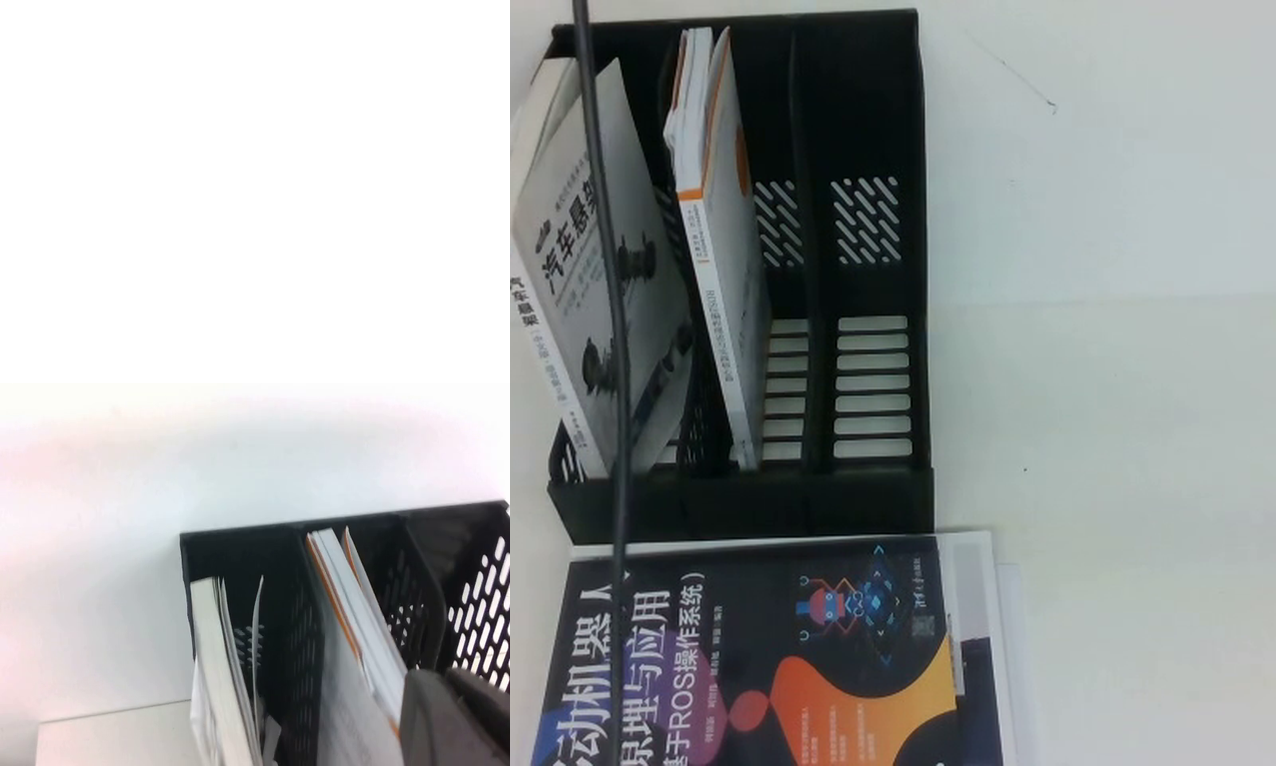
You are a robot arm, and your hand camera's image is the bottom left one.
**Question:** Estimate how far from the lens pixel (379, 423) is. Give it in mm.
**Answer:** It's 302 mm away.

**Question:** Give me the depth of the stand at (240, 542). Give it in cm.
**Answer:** It's 35.5 cm away.

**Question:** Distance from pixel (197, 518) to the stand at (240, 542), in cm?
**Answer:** Approximately 3.7 cm.

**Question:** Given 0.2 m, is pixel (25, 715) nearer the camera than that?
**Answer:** No

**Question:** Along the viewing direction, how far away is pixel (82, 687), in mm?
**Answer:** Its depth is about 519 mm.

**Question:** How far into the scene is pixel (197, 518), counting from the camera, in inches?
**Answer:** Roughly 13.5 in from the viewpoint.

